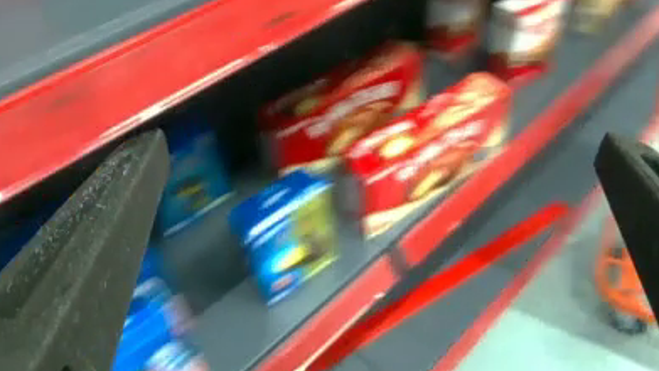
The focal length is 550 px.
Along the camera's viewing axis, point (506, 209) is 1210mm out.
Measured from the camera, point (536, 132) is 846mm away.
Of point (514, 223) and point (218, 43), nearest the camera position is point (218, 43).
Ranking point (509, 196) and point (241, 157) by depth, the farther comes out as point (509, 196).
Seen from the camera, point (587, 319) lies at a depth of 1149mm.
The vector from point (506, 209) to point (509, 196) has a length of 38mm.
